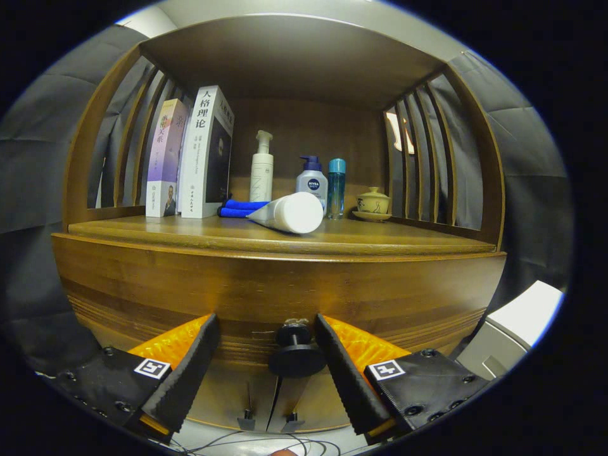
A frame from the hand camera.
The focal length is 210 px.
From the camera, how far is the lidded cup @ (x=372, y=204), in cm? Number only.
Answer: 41.4
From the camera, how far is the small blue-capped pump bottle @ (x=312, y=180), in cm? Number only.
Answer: 38.2
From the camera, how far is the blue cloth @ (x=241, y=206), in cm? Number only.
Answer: 32.2
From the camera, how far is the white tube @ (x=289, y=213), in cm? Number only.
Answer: 16.8
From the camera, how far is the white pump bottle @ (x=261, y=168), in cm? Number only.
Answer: 37.7
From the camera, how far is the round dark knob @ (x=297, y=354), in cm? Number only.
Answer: 10.5
